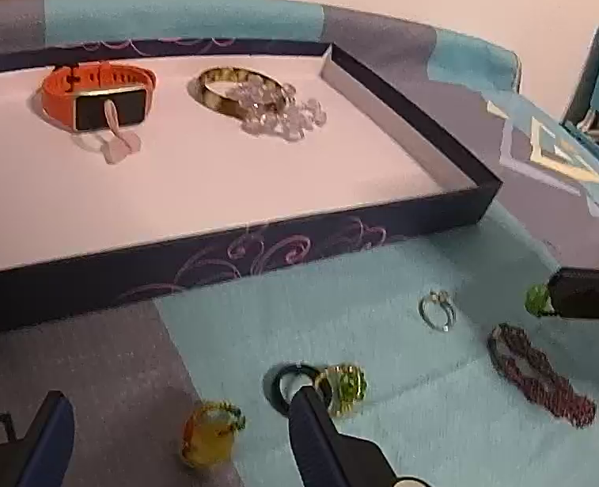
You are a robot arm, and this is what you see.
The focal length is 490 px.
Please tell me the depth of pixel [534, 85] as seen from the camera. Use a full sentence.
The range from the camera to pixel [534, 85] is 74.0 cm.

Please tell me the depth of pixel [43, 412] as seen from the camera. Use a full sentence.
The range from the camera to pixel [43, 412] is 9.2 cm.

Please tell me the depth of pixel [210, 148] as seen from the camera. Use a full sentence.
The range from the camera to pixel [210, 148] is 26.3 cm.

